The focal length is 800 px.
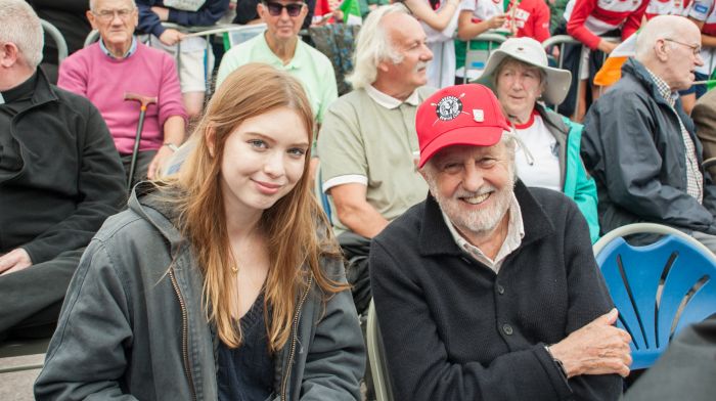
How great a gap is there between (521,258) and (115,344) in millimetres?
1232

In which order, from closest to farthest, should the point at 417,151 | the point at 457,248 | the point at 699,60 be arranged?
the point at 457,248 < the point at 417,151 < the point at 699,60

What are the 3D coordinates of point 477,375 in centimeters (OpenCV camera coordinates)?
(35, 51, 232)

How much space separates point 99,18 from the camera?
4898mm

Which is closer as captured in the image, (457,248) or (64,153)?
(457,248)

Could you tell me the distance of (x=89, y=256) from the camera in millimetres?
2121

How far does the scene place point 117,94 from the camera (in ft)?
15.9

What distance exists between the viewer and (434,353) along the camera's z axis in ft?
7.69

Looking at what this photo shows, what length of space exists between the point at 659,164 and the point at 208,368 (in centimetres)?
285

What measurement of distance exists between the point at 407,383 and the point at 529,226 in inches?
24.6

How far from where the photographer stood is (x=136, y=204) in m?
2.21

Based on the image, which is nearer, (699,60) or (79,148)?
(79,148)

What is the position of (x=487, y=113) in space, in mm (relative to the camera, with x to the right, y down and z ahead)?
(409, -277, 2518)

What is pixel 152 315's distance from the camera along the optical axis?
2.12 m

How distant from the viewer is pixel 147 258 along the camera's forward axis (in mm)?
2135

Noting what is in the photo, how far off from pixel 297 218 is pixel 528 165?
1.97 m

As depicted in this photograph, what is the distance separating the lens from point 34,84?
11.6 feet

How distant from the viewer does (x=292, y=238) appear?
243cm

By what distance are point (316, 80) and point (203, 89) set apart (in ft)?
2.95

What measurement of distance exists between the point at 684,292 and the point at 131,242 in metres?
2.19

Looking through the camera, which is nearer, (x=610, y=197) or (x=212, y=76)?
(x=610, y=197)

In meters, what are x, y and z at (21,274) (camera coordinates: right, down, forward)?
(-1.27, 0.28, 3.02)

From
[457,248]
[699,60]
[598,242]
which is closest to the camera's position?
[457,248]
